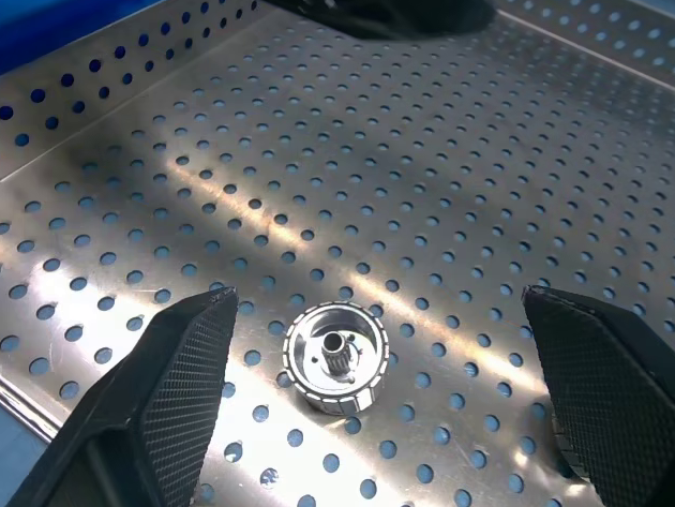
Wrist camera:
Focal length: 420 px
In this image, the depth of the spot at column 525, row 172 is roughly 276 mm.
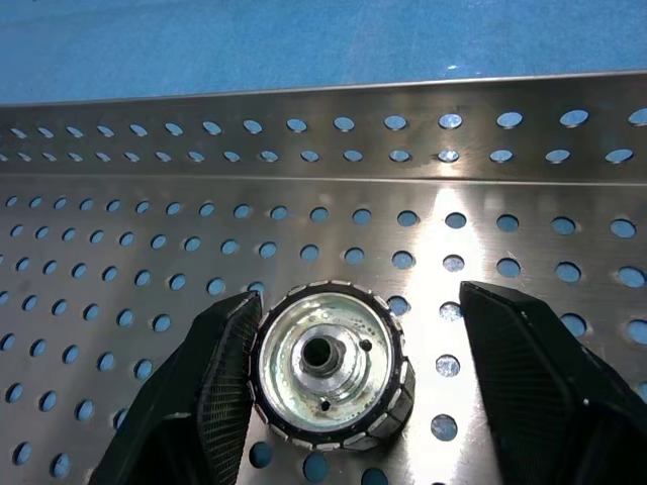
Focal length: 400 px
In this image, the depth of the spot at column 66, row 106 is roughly 146 mm.
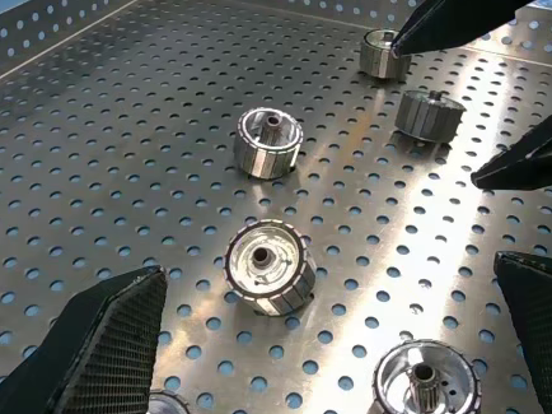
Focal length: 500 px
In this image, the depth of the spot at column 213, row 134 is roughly 302 mm.
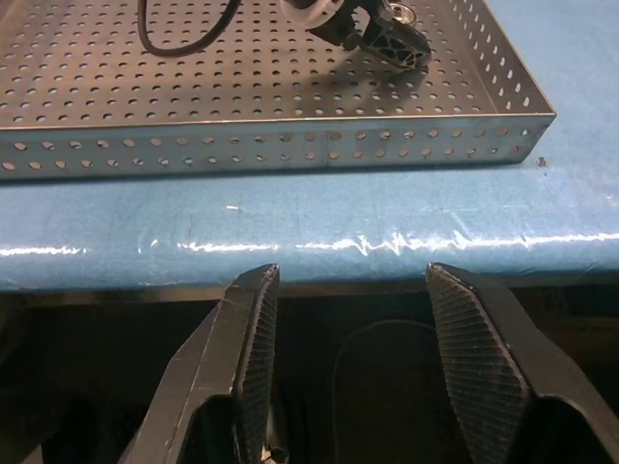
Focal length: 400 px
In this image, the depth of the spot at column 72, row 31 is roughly 299 mm.
